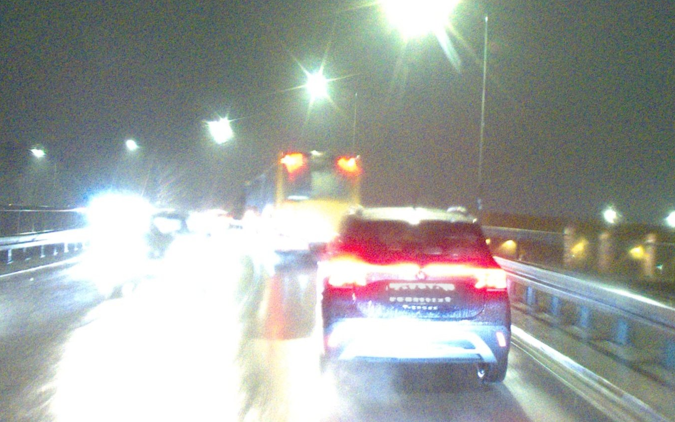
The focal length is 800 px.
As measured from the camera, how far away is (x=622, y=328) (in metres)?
8.78

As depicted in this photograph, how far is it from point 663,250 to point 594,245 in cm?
320

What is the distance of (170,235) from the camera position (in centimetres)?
1528

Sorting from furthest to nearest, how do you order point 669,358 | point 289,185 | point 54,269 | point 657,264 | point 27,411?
point 289,185 → point 54,269 → point 657,264 → point 669,358 → point 27,411

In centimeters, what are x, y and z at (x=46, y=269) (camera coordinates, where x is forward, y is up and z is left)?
(1994, -134, 701)

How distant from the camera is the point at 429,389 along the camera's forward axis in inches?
246

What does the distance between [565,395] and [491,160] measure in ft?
6.33

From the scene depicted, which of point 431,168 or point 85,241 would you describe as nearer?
point 431,168

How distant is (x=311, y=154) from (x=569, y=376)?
15880 mm

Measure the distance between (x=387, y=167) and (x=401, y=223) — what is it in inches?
17.4

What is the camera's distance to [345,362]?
20.4 feet

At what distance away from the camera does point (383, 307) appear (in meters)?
6.22

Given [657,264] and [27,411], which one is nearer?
[27,411]

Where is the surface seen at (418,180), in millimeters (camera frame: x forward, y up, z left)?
(6298, 229, -636)

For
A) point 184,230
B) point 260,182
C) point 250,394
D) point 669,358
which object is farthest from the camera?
point 260,182

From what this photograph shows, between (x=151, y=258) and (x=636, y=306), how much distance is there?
960 centimetres

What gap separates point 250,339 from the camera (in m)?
9.39

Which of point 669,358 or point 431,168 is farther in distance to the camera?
point 669,358

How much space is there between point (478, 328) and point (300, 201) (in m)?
16.5

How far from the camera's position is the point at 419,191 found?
637cm

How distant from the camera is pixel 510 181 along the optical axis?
6.33m

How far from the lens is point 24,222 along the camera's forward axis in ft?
102

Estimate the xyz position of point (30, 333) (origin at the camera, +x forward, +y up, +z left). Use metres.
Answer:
(9.89, -1.40, 3.66)
